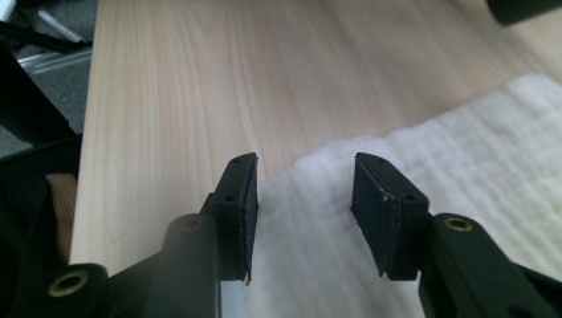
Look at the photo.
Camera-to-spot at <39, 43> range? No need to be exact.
110 cm.
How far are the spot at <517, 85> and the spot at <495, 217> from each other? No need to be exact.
7 cm.
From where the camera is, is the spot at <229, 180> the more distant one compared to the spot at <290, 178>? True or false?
False.
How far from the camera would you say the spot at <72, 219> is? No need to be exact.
21 cm.
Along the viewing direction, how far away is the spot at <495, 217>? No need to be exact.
11 cm.
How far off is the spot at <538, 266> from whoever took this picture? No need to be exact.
10 cm.
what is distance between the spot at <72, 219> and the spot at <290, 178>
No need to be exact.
18 cm.
